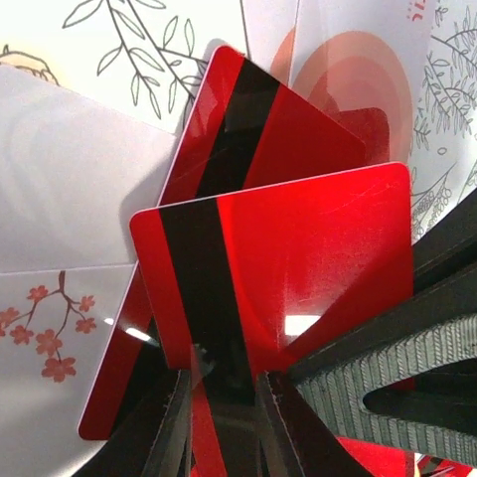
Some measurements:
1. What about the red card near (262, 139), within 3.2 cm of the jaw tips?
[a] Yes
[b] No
[b]
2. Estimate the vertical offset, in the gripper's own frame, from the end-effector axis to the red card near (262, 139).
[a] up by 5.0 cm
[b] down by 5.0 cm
[a]
